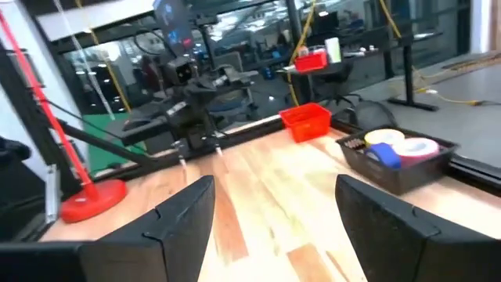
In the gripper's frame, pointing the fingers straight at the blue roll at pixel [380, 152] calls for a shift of 7.0 inches to the right and 3.7 inches down.
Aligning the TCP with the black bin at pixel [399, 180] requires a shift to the right.
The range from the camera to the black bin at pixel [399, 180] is 13.8 inches.
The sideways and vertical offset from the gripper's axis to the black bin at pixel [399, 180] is 7.5 inches to the right and 4.7 inches down.
